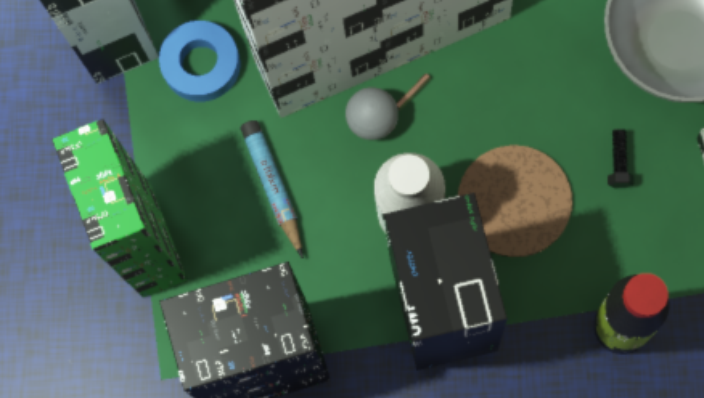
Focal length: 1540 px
(1) Depth to pixel (460, 95), please.
Solution: 4.2 feet
(2) Depth to the box seen at (245, 339), please.
Solution: 3.5 feet
(3) Depth to the marker seen at (272, 182), please.
Solution: 4.1 feet
(4) Depth to pixel (365, 53), please.
Solution: 4.0 feet
(5) Depth to pixel (555, 172), please.
Solution: 4.1 feet
